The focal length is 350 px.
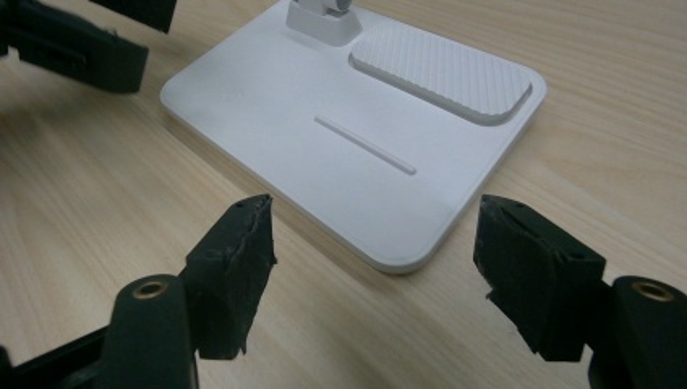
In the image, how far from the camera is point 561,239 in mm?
72

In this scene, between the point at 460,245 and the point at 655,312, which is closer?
the point at 655,312

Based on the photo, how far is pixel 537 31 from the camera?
0.213 meters

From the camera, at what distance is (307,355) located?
0.399ft

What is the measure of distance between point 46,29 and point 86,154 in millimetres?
76

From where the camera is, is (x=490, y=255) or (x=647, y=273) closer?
(x=490, y=255)

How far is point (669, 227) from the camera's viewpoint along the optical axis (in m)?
0.136

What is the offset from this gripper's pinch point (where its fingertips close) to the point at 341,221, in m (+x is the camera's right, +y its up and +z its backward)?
(-0.010, -0.004, -0.023)

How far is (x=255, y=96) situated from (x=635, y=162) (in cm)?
17.9

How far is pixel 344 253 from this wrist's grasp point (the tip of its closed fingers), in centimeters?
3.5

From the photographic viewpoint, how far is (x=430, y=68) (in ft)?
0.574

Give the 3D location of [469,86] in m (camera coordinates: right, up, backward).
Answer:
(0.059, 0.050, -0.164)

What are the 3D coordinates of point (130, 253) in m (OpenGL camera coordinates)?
(-0.091, -0.026, -0.150)

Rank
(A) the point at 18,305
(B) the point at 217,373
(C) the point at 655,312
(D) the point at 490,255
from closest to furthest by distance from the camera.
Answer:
(C) the point at 655,312
(D) the point at 490,255
(B) the point at 217,373
(A) the point at 18,305

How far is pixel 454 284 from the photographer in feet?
0.430

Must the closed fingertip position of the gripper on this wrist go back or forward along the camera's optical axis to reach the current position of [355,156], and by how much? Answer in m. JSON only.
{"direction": "forward", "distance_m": 0.040}

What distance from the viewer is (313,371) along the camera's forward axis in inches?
4.67

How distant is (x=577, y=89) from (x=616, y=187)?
0.204 feet

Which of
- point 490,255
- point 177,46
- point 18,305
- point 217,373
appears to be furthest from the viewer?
point 177,46

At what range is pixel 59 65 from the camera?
0.135 meters

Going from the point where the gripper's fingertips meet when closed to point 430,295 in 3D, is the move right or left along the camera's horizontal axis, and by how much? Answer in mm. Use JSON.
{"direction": "right", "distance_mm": 23}

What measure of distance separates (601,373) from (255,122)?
0.152 meters

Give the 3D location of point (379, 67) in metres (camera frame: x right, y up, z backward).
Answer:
(0.019, 0.064, -0.178)

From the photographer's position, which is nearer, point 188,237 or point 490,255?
point 490,255

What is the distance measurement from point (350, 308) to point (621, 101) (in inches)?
6.67

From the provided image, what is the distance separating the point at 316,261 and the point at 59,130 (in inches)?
6.89

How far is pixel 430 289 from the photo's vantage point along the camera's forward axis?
5.15 inches
